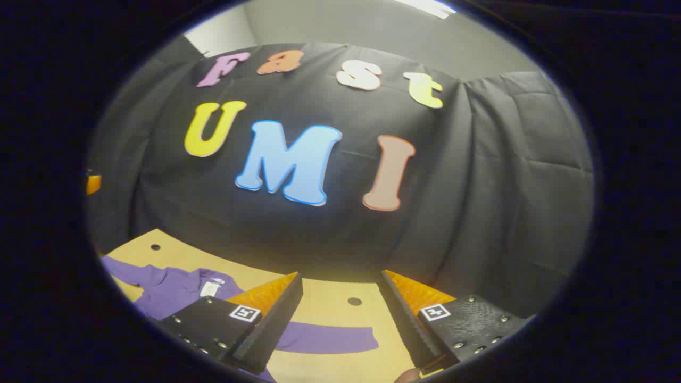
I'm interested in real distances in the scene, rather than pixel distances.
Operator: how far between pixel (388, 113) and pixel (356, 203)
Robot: 17.3 in
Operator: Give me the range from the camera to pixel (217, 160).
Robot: 21.1 in
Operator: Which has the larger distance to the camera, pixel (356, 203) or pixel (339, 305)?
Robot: pixel (356, 203)
